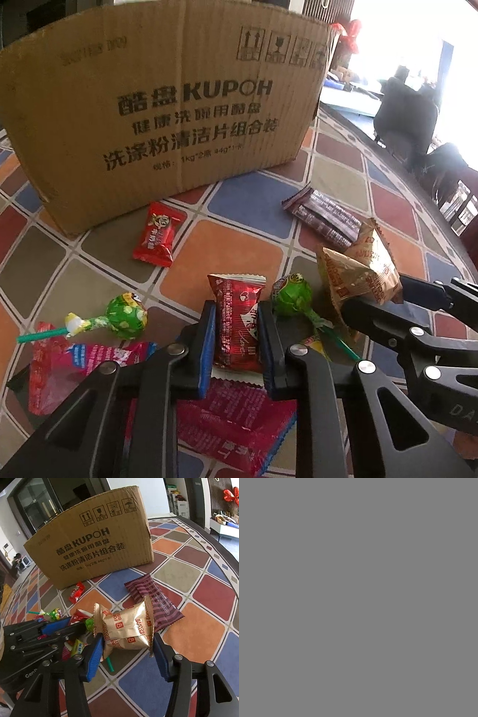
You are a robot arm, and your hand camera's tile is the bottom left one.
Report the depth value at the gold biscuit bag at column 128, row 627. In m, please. Around 0.10 metres
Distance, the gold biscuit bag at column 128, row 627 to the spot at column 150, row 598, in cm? Around 4 centimetres
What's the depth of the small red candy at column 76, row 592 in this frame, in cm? Around 21 centimetres
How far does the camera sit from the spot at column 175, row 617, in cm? Around 12 centimetres
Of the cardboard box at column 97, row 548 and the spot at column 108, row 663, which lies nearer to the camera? The spot at column 108, row 663
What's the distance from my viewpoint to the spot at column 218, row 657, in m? Around 0.08 metres
